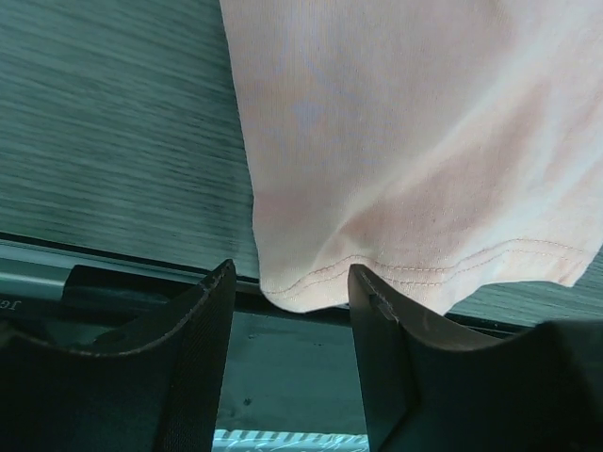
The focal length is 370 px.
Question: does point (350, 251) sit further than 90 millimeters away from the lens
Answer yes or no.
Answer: Yes

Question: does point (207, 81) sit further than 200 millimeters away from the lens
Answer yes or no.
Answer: No

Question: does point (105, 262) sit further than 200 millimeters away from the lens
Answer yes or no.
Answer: No

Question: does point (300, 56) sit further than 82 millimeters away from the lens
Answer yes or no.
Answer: Yes

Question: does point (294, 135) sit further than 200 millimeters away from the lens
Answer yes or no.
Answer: No

